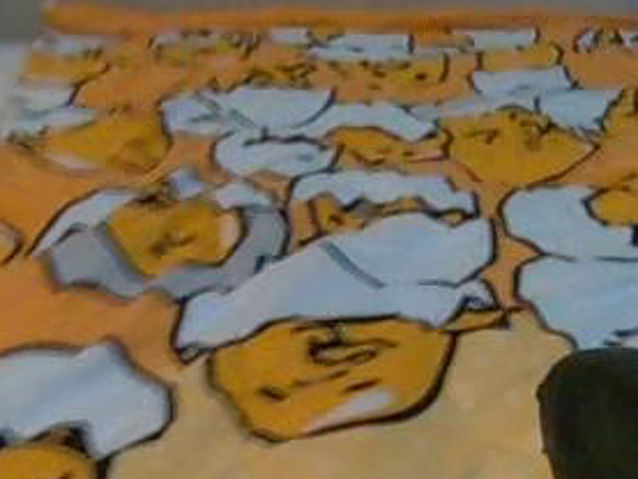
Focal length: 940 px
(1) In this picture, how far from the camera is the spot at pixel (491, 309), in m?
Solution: 0.538m.
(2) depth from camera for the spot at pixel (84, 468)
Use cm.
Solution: 38.0cm.
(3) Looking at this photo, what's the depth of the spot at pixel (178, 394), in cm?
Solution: 43.8cm.
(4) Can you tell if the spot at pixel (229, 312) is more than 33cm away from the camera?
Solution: Yep.
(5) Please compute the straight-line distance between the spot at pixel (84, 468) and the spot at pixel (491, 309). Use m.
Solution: 0.256m.
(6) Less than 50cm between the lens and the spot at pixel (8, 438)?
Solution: Yep.
